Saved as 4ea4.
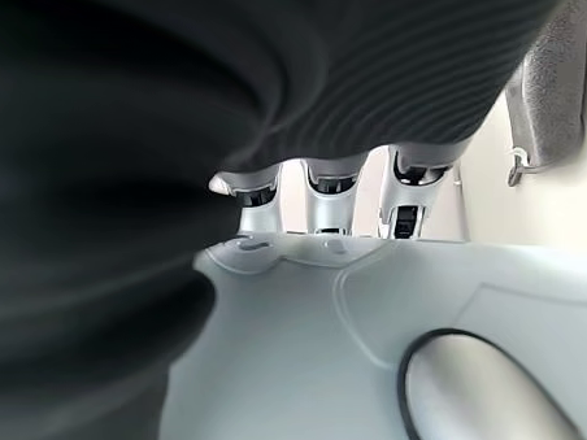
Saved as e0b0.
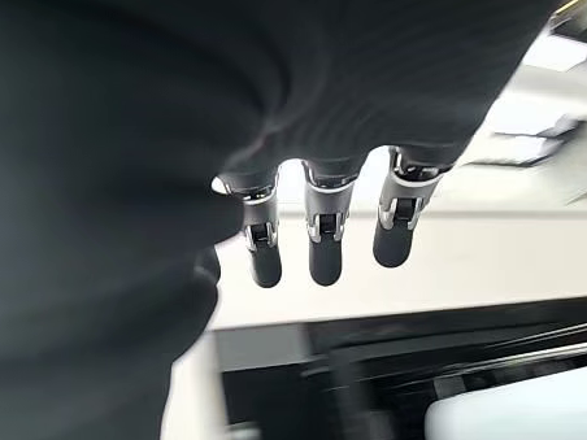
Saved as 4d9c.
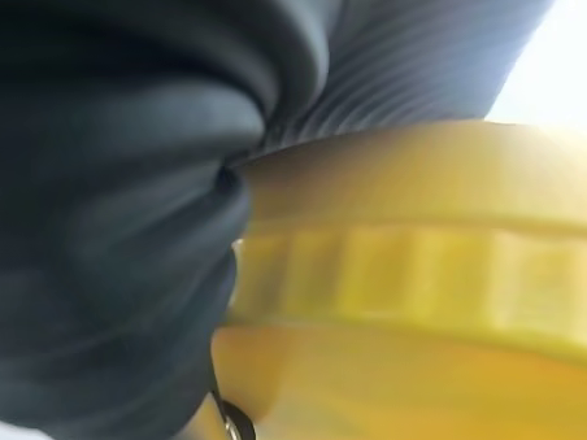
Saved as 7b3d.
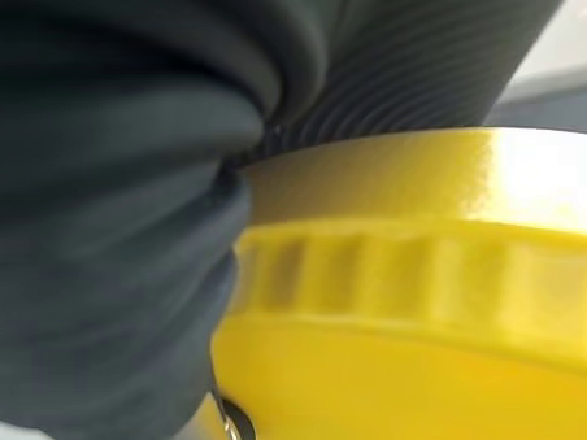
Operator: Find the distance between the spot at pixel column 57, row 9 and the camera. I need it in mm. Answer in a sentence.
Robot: It's roughly 44 mm from the lens.
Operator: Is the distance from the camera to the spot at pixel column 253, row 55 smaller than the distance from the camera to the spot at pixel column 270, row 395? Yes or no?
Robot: yes
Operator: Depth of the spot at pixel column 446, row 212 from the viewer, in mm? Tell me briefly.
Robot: 67 mm.
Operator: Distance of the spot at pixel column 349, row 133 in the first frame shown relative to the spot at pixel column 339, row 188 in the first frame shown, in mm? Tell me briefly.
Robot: About 50 mm apart.
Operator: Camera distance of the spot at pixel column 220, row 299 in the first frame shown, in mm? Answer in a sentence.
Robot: The depth is 100 mm.
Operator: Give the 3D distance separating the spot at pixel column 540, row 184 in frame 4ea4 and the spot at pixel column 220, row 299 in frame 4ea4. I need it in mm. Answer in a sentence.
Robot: My estimate is 632 mm.
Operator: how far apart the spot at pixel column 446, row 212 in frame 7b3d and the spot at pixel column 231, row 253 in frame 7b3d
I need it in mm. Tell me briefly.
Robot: Approximately 37 mm.
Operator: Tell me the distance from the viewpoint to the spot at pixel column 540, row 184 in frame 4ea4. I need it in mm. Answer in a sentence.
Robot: That's 612 mm.
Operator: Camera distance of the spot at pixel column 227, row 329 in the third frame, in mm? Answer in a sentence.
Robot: It's 83 mm away.
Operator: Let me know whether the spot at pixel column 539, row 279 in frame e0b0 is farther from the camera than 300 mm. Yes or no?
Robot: yes
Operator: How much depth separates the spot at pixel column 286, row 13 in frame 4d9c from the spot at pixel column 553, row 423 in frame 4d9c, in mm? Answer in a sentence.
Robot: The spot at pixel column 553, row 423 in frame 4d9c sits 21 mm further back.
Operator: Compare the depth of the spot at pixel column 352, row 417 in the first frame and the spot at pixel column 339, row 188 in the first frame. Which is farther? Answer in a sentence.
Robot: The spot at pixel column 339, row 188 in the first frame is the farther one.
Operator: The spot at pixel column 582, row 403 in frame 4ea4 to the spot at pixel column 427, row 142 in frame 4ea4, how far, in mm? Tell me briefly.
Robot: Estimated: 64 mm.
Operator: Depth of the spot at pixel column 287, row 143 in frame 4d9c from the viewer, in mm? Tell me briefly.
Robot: Depth: 92 mm.
